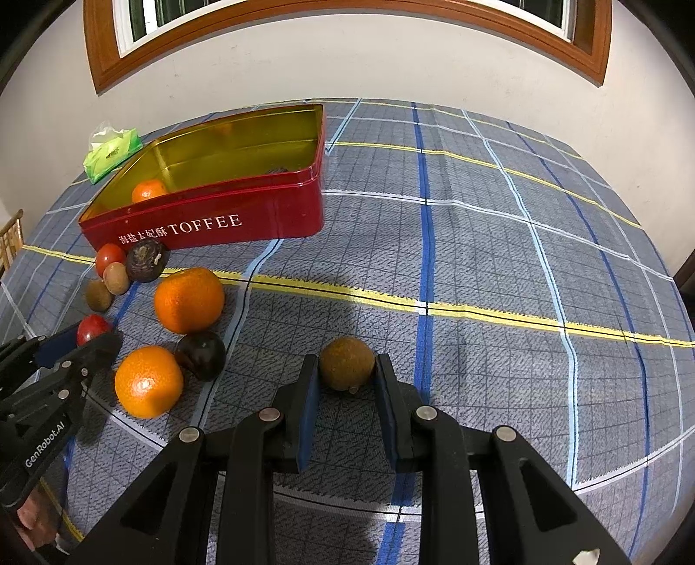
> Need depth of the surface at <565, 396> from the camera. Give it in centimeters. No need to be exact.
11 cm.
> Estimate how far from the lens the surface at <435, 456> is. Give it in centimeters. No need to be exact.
6 cm.
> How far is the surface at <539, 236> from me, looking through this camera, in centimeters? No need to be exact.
19 cm.
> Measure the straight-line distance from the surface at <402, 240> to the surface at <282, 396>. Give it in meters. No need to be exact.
0.13 m.
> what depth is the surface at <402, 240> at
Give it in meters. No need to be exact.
0.18 m.
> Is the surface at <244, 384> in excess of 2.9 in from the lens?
Yep.
